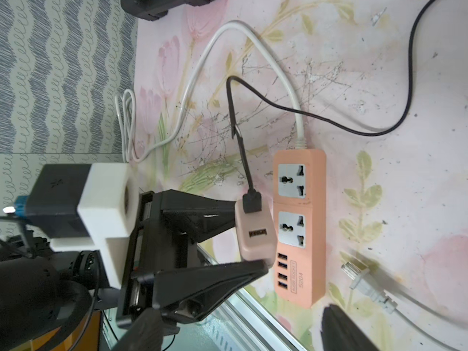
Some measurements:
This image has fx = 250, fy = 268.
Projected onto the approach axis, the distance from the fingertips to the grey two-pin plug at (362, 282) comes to 10.2cm.
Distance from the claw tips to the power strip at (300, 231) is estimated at 17.8cm.
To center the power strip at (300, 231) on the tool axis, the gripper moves 6.3cm to the right and 7.4cm down.
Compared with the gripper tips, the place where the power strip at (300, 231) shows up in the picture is higher.
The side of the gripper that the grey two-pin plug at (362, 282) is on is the right.
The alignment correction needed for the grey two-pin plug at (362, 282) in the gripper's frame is 11.3cm to the right and 9.3cm down.
